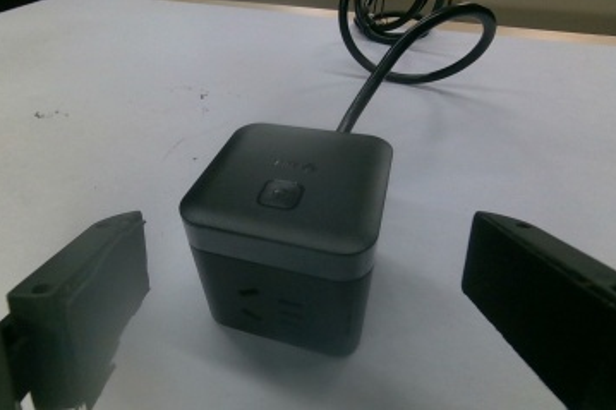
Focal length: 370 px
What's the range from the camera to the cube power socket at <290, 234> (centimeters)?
Roughly 10.3 cm.
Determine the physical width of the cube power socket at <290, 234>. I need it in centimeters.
Maybe 5.7 cm.
